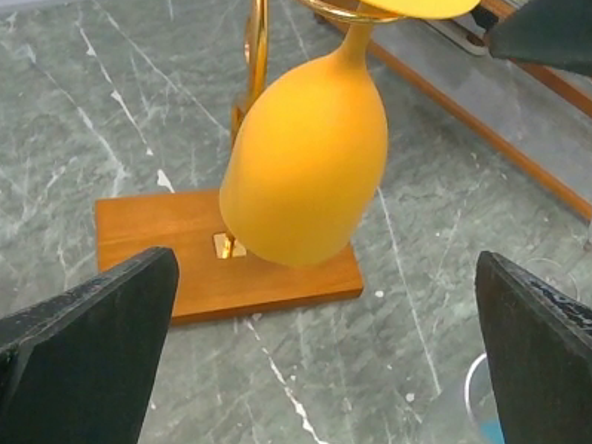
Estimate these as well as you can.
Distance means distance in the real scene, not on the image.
The spot at (557, 322) and the spot at (561, 122) are seventy centimetres apart.
The spot at (374, 54) and the spot at (563, 254) are thirty-two centimetres apart.
The spot at (180, 318) and the spot at (423, 140) are thirty-four centimetres apart.
